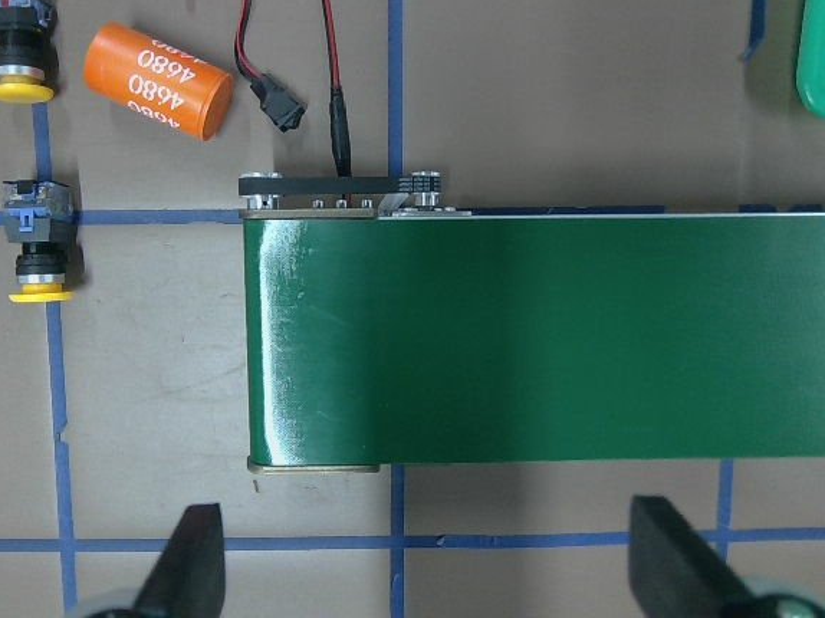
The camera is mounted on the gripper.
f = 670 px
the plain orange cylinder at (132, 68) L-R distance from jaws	left by 15.7 cm
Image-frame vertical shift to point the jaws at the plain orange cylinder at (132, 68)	up
